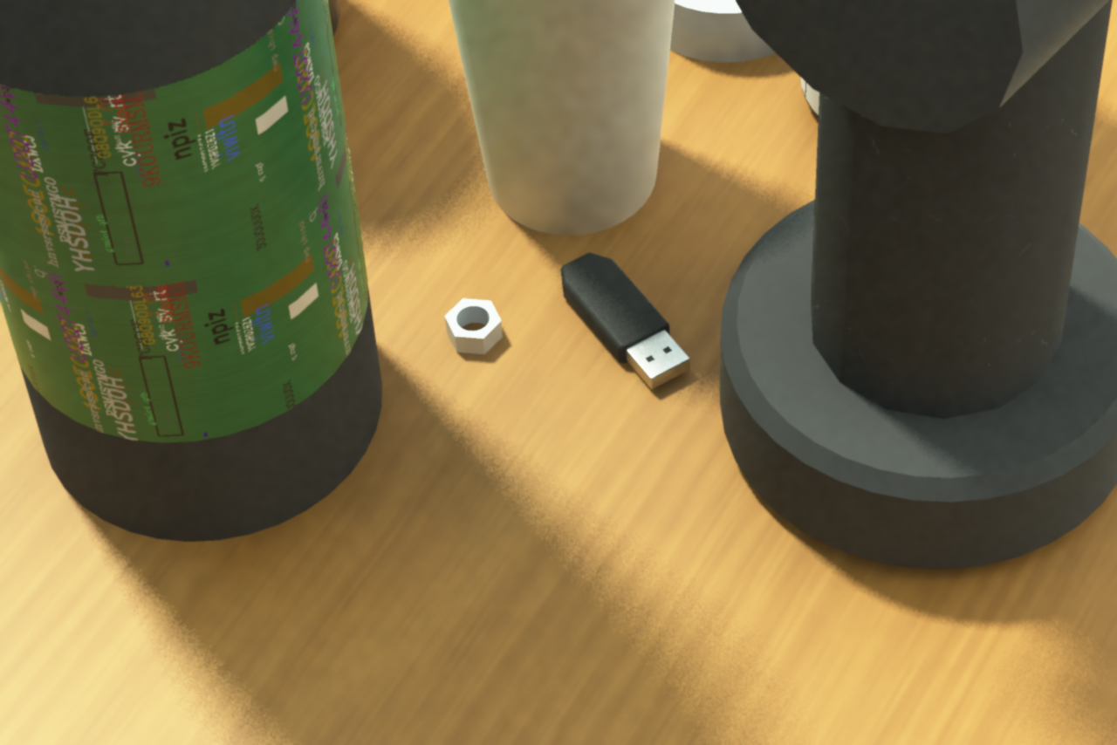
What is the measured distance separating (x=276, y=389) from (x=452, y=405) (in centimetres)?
7.0

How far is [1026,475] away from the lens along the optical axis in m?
0.656

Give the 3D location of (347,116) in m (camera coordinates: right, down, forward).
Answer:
(-0.059, -0.072, 0.787)

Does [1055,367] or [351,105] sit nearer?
[1055,367]

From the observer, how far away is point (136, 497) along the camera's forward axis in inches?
26.95

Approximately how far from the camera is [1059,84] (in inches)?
23.17

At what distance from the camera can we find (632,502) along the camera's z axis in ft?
2.288

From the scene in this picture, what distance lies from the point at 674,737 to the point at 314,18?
18.6 cm

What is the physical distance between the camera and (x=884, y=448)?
660 millimetres

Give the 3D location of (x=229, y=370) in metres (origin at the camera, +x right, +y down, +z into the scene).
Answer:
(-0.076, -0.001, 0.648)

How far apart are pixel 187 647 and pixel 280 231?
0.369 feet

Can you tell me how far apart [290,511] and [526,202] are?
11.1cm

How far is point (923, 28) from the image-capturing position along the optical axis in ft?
1.801

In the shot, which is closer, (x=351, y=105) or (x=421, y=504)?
(x=421, y=504)

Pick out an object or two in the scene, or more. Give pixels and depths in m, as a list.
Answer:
- nut (473, 315): 0.734 m

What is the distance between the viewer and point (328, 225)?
644 mm

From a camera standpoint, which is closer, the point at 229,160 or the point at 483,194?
the point at 229,160

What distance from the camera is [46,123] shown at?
0.583 metres
